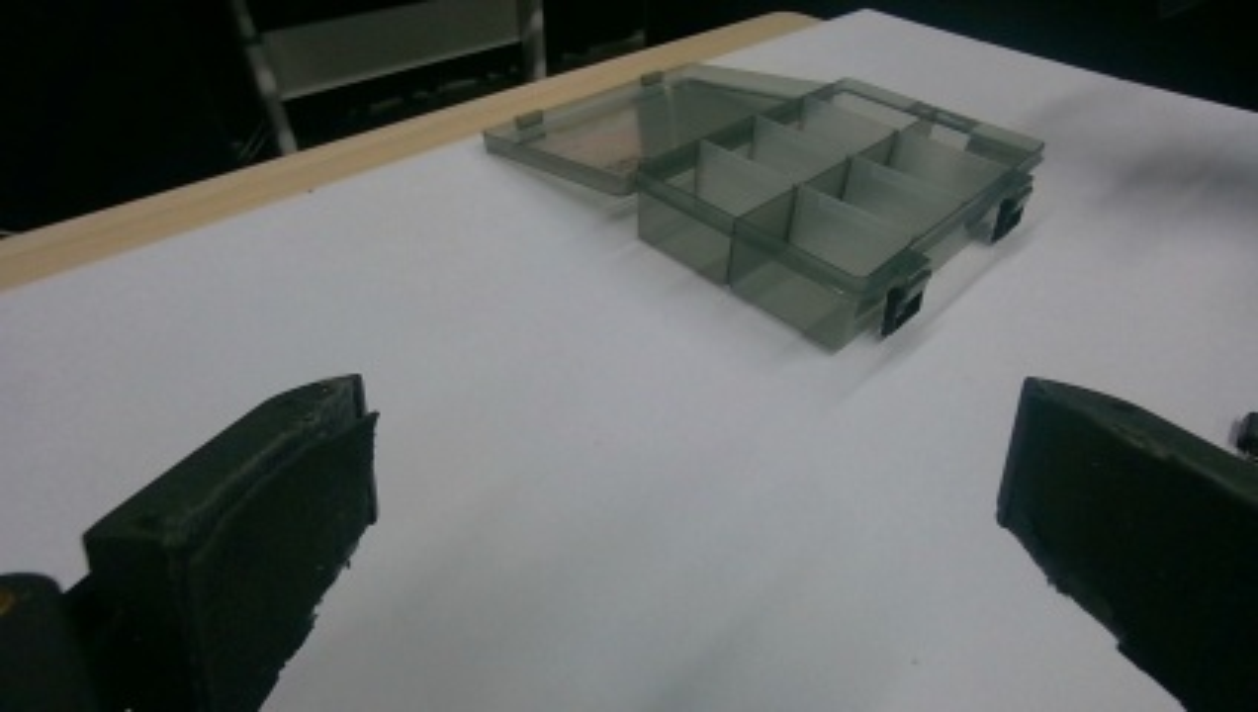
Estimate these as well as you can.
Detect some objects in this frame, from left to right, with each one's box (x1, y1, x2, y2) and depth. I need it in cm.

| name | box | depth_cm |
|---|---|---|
| small black object | [0, 377, 377, 712] | 6.3 |
| clear plastic compartment box | [484, 65, 1044, 350] | 30.5 |
| small black object | [881, 270, 932, 335] | 27.9 |
| small black object | [991, 184, 1033, 243] | 33.9 |
| small black object | [1237, 412, 1258, 460] | 25.3 |

